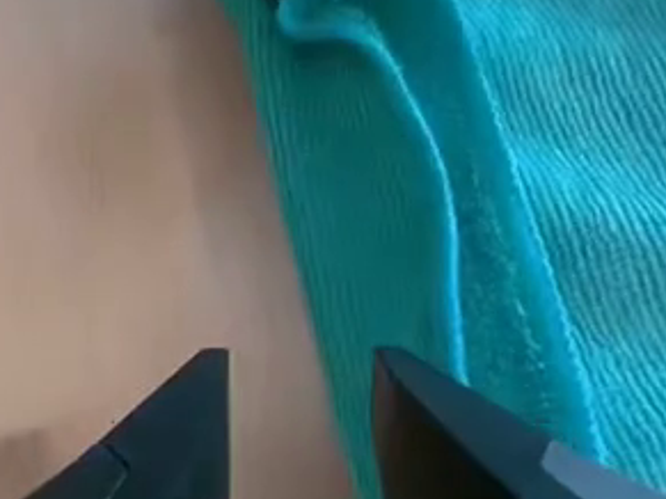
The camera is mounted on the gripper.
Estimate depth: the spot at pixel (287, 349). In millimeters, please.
145 millimeters
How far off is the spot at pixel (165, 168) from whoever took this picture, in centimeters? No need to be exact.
16 centimeters
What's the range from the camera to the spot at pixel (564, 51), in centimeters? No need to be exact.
17 centimeters
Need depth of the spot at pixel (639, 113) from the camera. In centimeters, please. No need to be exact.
16 centimeters
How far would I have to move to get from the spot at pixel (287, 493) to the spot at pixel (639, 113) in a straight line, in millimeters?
105 millimeters
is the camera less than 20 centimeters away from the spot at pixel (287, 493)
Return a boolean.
true
